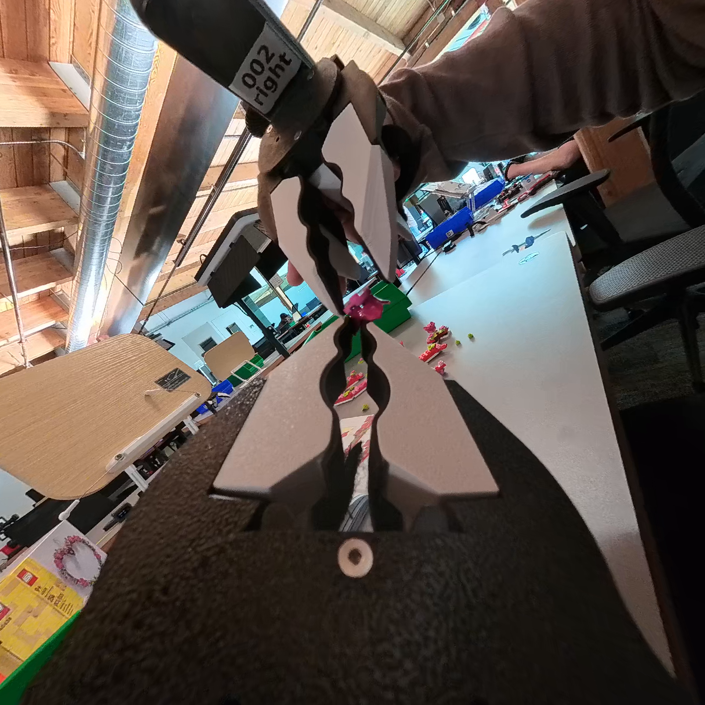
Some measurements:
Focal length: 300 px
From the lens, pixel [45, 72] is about 211.7 centimeters away.
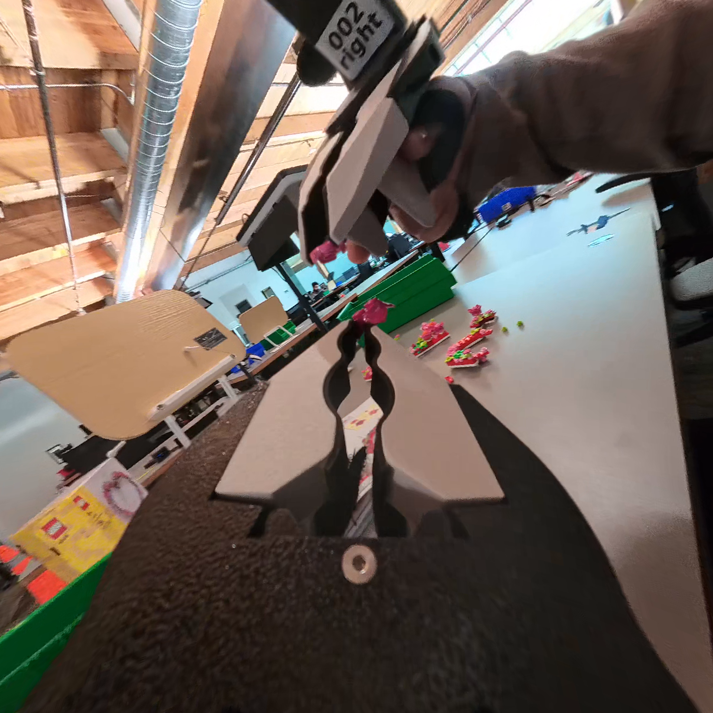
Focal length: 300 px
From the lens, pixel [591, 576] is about 5.2 centimeters away.
